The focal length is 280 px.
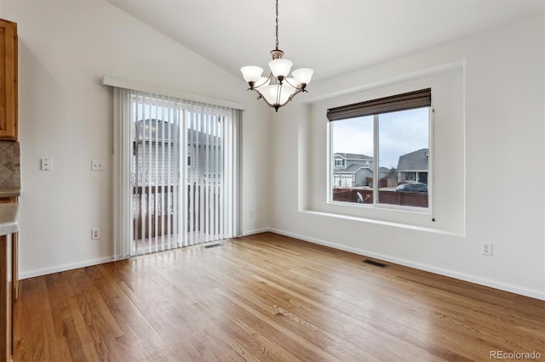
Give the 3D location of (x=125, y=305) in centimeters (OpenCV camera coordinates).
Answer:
(-122, 103, 234)

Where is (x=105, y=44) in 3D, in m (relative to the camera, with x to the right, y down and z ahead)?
(-2.04, -1.67, 3.45)

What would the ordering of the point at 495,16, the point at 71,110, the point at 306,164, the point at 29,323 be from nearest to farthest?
the point at 29,323 → the point at 495,16 → the point at 71,110 → the point at 306,164

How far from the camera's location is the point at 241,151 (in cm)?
477

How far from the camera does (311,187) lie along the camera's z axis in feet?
16.0

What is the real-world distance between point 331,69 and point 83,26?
3.12m

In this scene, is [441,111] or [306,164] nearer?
[441,111]

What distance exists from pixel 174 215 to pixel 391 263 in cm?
297

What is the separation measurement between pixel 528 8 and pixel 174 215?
443cm

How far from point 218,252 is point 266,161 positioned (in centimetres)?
199

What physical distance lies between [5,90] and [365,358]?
3546 mm

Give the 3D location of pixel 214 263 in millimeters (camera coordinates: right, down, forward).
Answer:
(-709, 999, 3434)

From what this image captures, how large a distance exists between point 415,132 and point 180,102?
321 centimetres

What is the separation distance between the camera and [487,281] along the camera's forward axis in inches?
109

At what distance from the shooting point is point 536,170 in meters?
2.52

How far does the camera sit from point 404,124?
3.73m

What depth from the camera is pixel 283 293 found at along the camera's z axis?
260 centimetres

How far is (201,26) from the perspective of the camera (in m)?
3.61

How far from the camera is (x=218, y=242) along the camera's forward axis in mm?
4410

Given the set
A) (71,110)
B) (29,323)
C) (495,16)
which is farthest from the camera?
(71,110)

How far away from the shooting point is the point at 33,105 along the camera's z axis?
3.00 metres

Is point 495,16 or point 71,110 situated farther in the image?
point 71,110

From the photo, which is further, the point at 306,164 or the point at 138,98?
the point at 306,164
